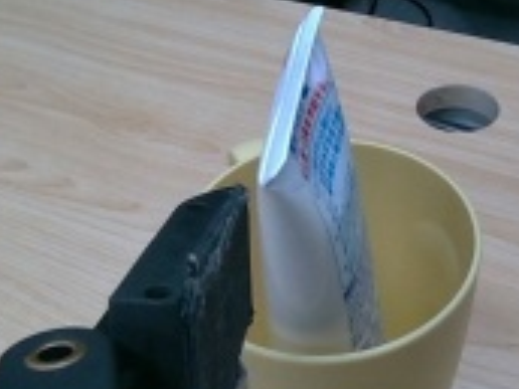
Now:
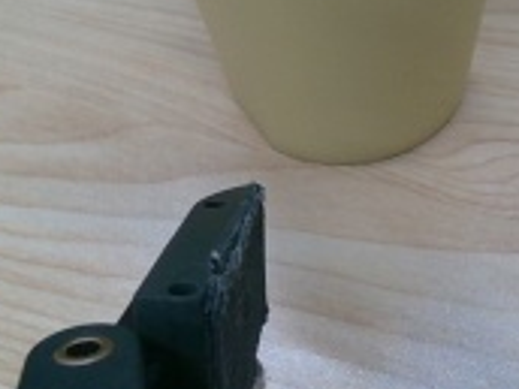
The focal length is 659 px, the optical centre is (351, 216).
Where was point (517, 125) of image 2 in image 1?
out of view
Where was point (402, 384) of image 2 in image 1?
out of view
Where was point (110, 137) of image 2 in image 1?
out of view
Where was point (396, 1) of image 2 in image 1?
out of view
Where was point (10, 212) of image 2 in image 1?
out of view
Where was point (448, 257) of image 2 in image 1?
out of view
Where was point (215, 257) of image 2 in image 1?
on the gripper
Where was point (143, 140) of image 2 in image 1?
out of view
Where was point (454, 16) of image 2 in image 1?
out of view
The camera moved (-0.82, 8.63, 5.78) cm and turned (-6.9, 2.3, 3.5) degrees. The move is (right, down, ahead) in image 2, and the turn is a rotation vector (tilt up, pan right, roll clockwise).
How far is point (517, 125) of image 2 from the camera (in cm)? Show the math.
In image 1: out of view, so can't triangulate
Estimated depth ≈ 18.9 cm
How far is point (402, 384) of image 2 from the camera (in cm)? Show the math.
In image 1: out of view, so can't triangulate
Estimated depth ≈ 14.3 cm
